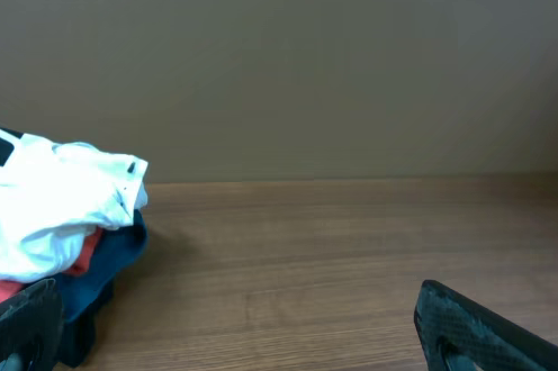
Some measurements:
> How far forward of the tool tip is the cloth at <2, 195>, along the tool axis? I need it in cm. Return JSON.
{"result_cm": 18.8}
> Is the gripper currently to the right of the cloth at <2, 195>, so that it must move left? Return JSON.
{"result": true}
